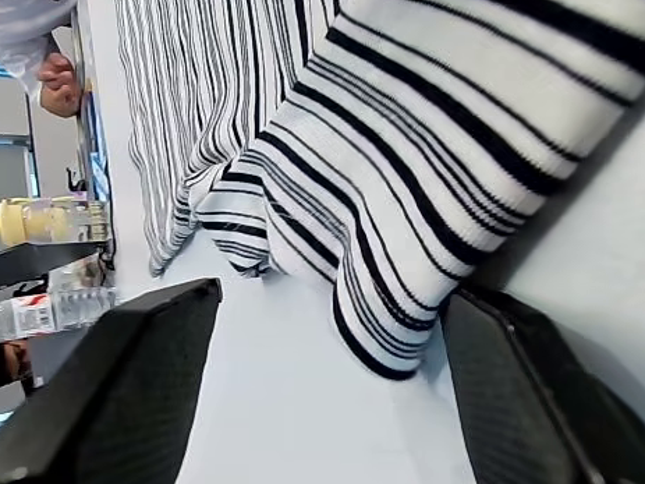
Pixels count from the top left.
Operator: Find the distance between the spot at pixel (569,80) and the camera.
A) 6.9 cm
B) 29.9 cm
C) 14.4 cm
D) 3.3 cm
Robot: A) 6.9 cm
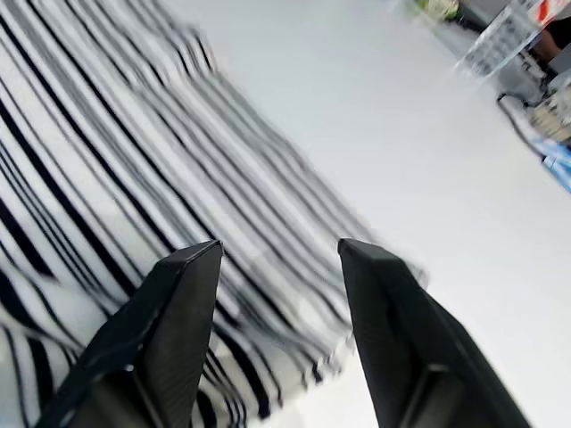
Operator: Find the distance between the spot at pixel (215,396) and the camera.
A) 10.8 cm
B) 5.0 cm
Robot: A) 10.8 cm
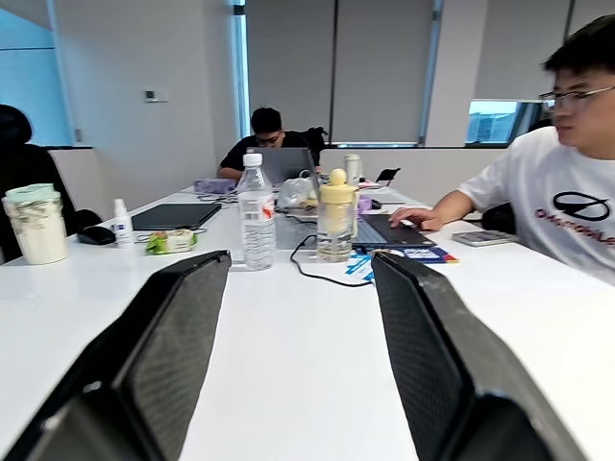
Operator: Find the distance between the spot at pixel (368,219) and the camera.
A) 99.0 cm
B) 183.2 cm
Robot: A) 99.0 cm
